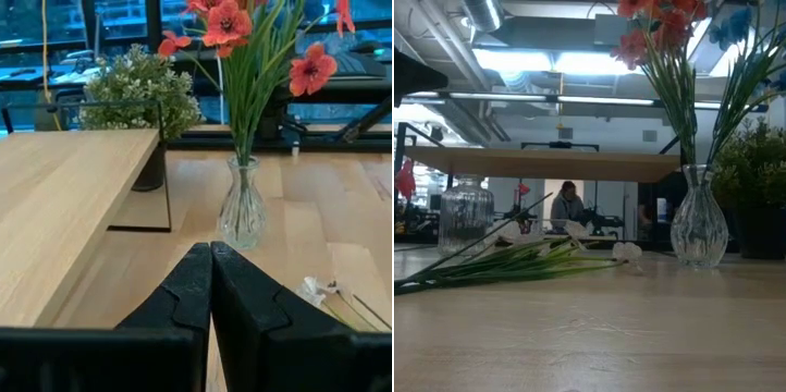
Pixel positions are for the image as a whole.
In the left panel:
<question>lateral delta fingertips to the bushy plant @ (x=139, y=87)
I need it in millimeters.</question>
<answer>Left 51mm</answer>
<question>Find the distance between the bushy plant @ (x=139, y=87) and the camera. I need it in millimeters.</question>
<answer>494mm</answer>
